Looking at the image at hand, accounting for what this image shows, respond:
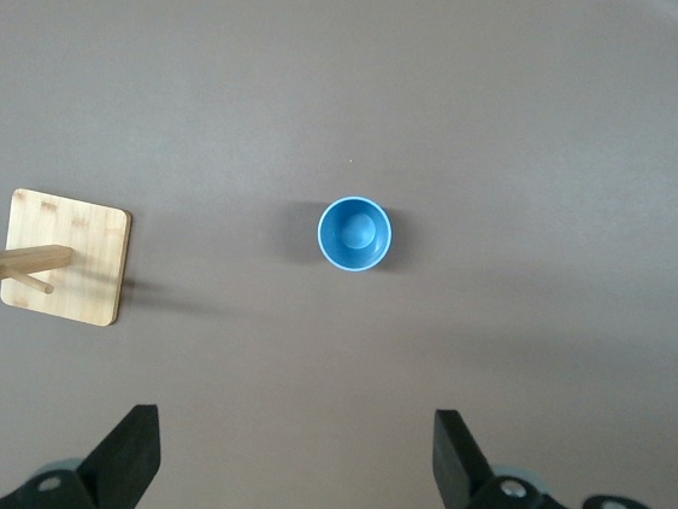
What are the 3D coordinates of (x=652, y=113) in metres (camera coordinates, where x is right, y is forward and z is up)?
(0.382, 0.576, 0.171)

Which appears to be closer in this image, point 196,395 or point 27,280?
point 27,280

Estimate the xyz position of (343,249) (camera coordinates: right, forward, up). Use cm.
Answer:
(0.6, 59.3, 0.7)

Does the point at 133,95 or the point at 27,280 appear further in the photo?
the point at 133,95

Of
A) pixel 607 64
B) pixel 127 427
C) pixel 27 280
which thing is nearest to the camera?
pixel 127 427

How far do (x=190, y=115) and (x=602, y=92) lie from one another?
51.4 cm

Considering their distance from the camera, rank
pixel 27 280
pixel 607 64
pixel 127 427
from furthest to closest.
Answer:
pixel 607 64, pixel 27 280, pixel 127 427

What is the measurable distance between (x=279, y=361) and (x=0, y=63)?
1.771ft

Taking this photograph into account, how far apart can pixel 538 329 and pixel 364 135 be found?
0.335 metres

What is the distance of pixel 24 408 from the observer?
25.40 inches

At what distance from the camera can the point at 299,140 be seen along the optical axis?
59.6 centimetres

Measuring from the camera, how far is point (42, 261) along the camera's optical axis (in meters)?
0.550

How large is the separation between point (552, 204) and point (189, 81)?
1.594 ft

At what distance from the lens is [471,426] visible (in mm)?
620

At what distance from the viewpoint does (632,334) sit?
60.1cm

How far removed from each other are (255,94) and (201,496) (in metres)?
0.553

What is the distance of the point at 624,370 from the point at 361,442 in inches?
13.92

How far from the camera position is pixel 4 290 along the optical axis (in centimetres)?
62.0

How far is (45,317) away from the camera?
2.073 ft

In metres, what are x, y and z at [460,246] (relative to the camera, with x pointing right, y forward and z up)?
(0.155, 0.600, 0.010)

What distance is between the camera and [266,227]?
23.92 inches

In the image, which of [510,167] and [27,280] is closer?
[27,280]

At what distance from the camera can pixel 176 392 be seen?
633 millimetres
